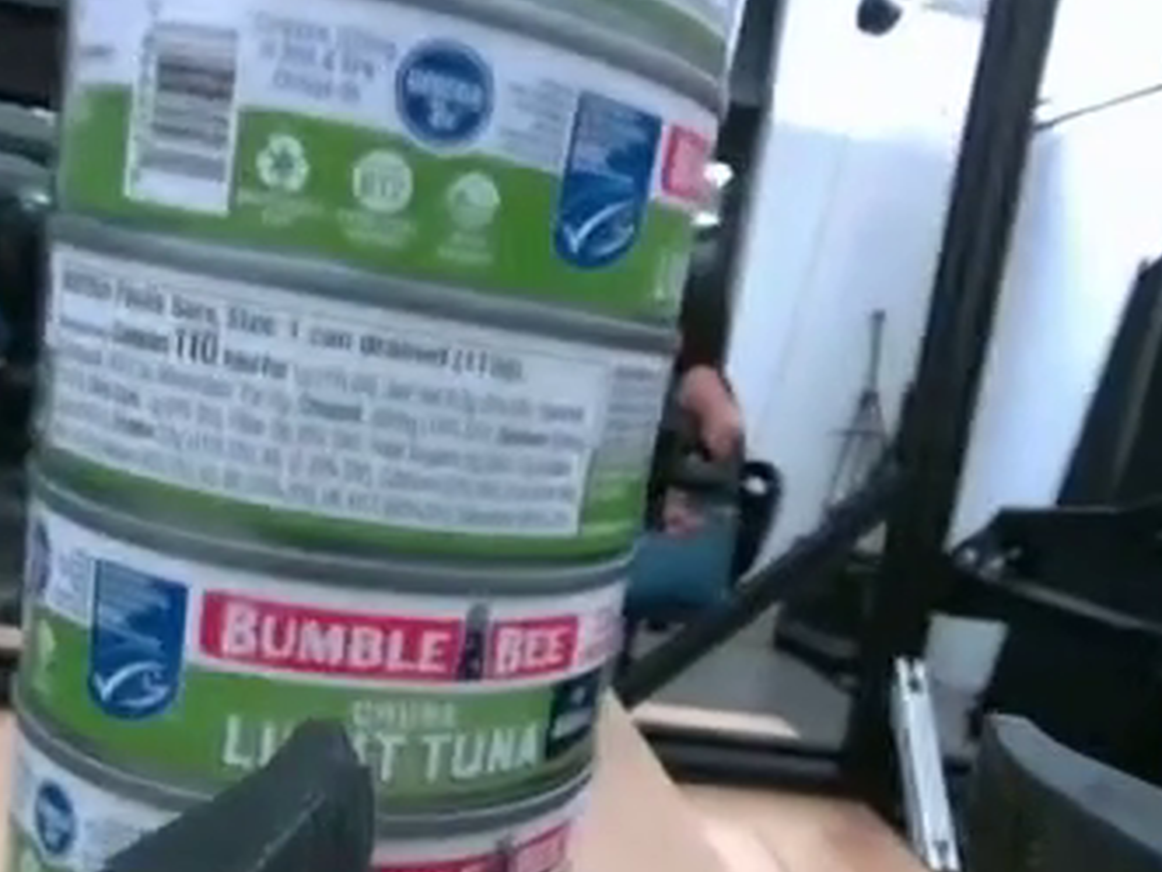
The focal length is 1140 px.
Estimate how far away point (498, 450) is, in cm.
14.6
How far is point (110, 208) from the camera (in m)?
0.14
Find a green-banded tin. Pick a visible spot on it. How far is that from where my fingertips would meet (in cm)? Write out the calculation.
Where the fingertips would meet: pixel (666, 784), depth ≈ 11.0 cm
Green-banded tin: pixel (204, 642), depth ≈ 14.5 cm
Forward = object depth − fingertip depth = 14.5 − 11.0 = 3.5 cm
Right of the fingertips ≈ -5.6 cm
Down from the fingertips ≈ -1.2 cm
Distance = √(forward² + right² + down²) = √(3.5² + (-5.6)² + (-1.2)²) = 6.7 cm
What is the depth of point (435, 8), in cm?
13.0
